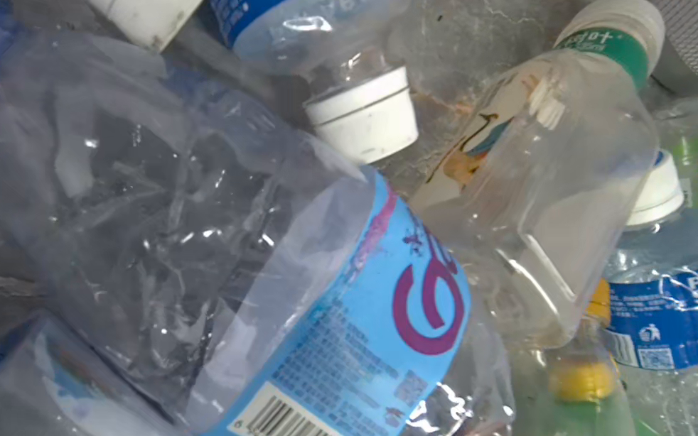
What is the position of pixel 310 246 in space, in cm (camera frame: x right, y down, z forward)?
(-1.1, 0.7, 12.9)

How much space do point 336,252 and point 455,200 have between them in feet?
0.210

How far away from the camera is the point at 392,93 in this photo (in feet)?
0.517

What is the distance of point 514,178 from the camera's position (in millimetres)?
183

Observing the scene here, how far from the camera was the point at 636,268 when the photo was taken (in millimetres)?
254

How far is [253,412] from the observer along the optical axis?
0.418 ft

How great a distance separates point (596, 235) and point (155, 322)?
0.154m

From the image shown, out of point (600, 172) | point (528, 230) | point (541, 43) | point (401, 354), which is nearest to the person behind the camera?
point (401, 354)

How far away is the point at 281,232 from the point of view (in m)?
0.127

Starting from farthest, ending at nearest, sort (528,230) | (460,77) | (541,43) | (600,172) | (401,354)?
(541,43) > (460,77) > (600,172) > (528,230) > (401,354)

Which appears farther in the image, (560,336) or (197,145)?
(560,336)

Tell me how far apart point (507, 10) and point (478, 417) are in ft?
0.597

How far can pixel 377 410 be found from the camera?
14.1cm

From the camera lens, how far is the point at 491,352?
0.168 m

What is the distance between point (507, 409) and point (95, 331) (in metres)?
0.136

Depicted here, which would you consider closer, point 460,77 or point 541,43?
point 460,77

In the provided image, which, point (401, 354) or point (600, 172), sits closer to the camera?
point (401, 354)

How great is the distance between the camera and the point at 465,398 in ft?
0.519

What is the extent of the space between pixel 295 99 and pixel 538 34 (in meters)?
0.146

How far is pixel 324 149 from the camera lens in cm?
14.4

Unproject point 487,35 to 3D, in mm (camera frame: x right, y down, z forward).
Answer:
(60, -76, 253)

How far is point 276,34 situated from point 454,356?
0.337 ft

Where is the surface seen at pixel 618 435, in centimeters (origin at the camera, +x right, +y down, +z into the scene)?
(10.7, 8.5, 21.9)
